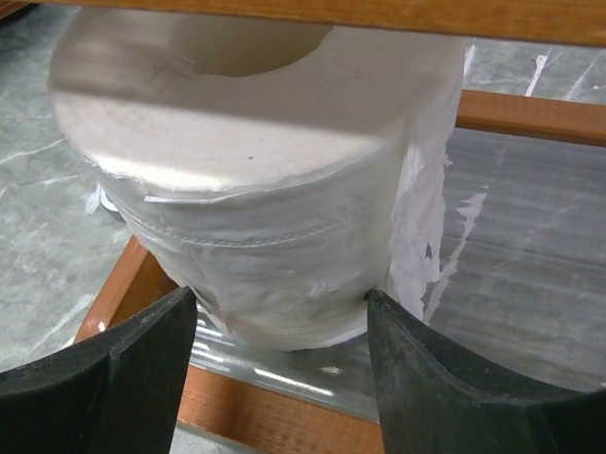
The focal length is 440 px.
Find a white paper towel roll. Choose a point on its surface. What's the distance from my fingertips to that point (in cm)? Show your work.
Where the fingertips would meet: pixel (279, 299), depth ≈ 14.9 cm
White paper towel roll: pixel (260, 128), depth ≈ 8.8 cm
Forward = object depth − fingertip depth = 8.8 − 14.9 = -6.1 cm
Right of the fingertips ≈ -0.1 cm
Down from the fingertips ≈ -4.1 cm
Distance = √(forward² + right² + down²) = √((-6.1)² + (-0.1)² + (-4.1)²) = 7.4 cm
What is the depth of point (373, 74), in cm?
9.0
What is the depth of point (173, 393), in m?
0.12
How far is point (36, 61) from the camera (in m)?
0.32
